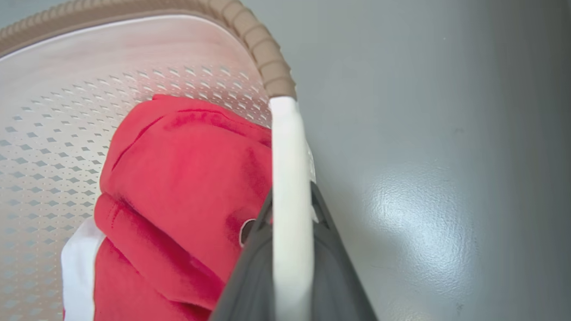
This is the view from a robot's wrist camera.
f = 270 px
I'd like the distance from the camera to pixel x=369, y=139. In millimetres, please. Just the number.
248

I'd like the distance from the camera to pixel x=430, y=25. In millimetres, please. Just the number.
250

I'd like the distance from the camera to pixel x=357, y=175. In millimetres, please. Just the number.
245

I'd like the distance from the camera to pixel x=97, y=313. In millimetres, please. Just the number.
173

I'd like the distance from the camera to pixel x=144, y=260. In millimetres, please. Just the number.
166

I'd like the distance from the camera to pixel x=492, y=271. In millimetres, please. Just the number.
200

